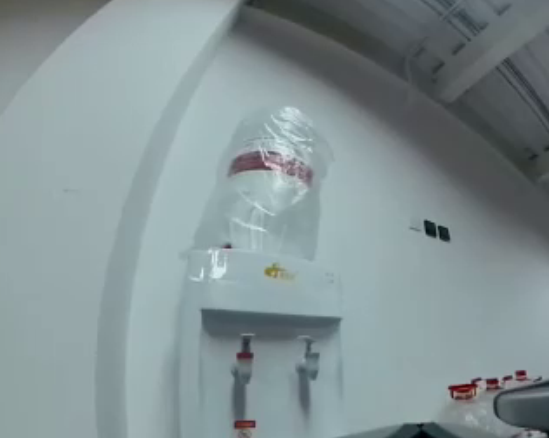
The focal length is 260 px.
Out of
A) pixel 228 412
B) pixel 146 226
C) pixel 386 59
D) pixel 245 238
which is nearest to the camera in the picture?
pixel 228 412

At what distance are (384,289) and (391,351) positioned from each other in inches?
10.98

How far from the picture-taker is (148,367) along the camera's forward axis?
0.703 m

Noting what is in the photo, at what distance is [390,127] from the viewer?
64.33 inches

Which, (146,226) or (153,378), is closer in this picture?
(153,378)

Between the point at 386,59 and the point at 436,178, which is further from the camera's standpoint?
the point at 386,59

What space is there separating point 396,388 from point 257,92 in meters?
1.529

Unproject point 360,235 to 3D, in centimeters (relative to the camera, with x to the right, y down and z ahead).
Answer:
(37.4, 6.4, 113.7)

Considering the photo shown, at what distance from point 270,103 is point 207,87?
0.992 feet

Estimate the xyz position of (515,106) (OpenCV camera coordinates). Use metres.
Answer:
(2.347, -1.428, 2.049)

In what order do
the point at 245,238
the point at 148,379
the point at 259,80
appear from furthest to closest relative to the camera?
1. the point at 259,80
2. the point at 148,379
3. the point at 245,238

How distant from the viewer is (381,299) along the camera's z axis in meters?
1.000

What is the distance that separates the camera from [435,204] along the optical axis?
143.2cm

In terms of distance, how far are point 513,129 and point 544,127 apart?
1.384 feet

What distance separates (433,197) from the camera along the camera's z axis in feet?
4.773

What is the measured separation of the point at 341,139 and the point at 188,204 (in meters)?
0.846

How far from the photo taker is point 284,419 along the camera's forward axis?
0.367 metres

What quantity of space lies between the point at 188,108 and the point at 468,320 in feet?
5.688

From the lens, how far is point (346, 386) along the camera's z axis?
2.556 feet

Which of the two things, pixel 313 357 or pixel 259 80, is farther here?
pixel 259 80

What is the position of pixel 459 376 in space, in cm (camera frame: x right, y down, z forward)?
(86.3, 74.9, 88.7)

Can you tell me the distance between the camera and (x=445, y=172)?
1.637 metres

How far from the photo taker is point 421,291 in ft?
3.541
